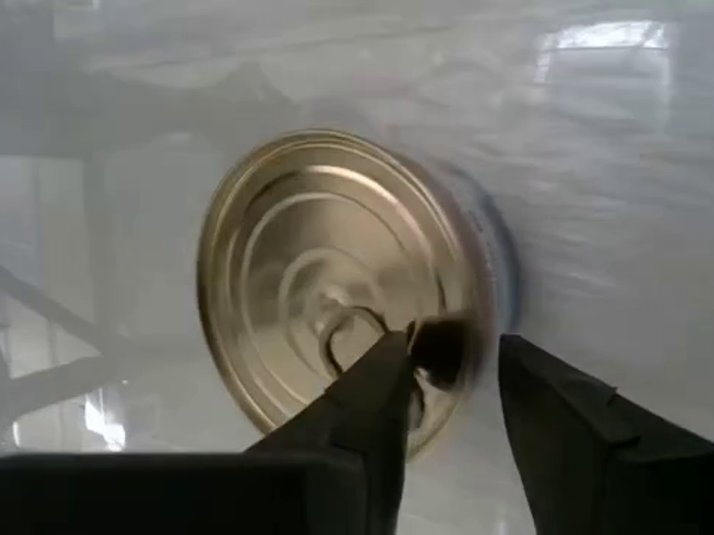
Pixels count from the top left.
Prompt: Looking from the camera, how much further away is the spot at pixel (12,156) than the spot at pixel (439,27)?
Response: About 16.0 centimeters.

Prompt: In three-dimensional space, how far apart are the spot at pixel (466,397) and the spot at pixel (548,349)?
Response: About 4.0 centimeters.

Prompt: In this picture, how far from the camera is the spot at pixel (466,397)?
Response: About 10.9 centimeters.

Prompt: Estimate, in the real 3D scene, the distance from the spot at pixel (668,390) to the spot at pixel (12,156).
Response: About 34.8 centimeters.

